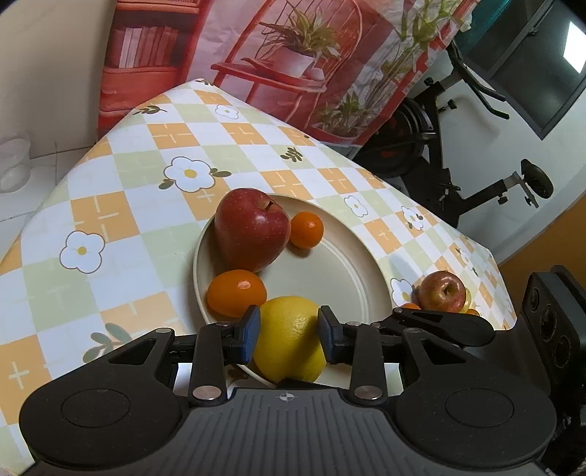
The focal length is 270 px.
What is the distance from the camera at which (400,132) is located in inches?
49.95

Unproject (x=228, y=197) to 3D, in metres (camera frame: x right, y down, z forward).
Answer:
(-0.045, -0.038, 0.202)

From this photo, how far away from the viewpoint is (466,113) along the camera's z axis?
47.22 inches

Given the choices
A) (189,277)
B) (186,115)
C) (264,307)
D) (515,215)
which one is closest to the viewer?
(264,307)

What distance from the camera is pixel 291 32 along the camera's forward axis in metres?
0.592

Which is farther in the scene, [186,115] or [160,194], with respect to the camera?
[186,115]

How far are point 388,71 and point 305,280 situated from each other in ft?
3.585

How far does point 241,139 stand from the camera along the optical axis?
0.359 metres

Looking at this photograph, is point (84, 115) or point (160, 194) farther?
point (84, 115)

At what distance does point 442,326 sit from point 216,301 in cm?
16.7

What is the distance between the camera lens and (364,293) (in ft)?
0.930

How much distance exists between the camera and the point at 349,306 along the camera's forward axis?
268 mm

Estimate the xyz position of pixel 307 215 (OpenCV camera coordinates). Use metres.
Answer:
(0.020, -0.032, 0.269)

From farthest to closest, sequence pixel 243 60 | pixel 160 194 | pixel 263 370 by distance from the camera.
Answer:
pixel 243 60
pixel 160 194
pixel 263 370

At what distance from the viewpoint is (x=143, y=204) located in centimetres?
22.6

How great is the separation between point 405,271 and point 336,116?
2.942ft

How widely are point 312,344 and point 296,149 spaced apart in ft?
1.092

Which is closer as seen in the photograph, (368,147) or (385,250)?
(385,250)

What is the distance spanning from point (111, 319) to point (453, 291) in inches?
14.12

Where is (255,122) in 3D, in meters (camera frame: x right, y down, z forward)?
(-0.052, -0.200, 0.406)

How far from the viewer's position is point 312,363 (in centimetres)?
15.8

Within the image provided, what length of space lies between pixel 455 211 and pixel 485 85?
2.686 feet

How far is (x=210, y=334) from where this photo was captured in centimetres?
9.6
